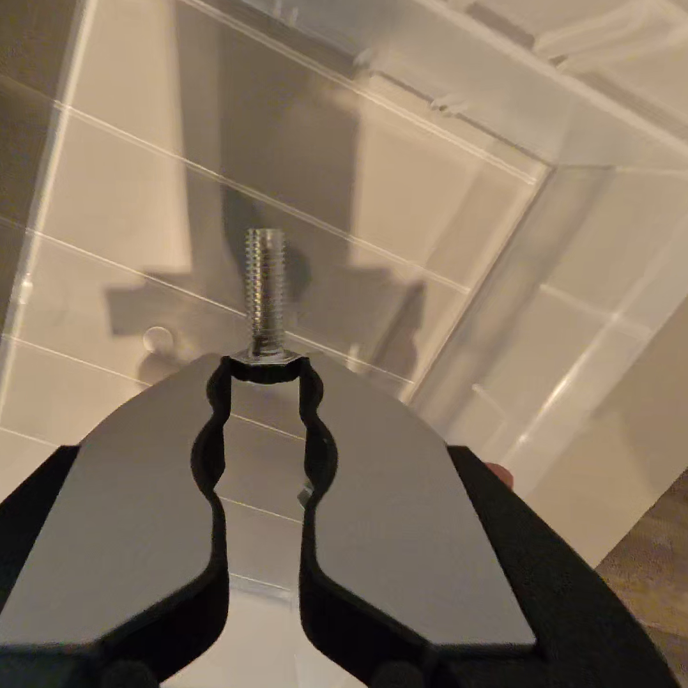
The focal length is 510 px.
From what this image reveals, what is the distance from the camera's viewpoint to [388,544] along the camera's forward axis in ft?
0.243

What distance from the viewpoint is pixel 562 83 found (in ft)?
0.366

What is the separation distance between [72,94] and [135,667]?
14.0cm

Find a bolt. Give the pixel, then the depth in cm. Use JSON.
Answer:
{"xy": [262, 293], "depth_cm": 12.9}

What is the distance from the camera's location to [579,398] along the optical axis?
0.133 metres

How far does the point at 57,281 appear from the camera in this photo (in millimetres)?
149

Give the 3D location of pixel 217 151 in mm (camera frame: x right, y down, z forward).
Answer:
(-37, -52, 146)

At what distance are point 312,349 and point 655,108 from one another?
0.102 meters

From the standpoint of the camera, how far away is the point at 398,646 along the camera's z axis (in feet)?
0.202

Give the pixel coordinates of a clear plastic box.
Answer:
[487,64]

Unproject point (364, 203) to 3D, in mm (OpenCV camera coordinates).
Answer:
(4, -39, 159)

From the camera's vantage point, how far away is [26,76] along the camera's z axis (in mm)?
113

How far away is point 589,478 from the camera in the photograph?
0.698 feet

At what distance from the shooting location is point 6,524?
68 mm
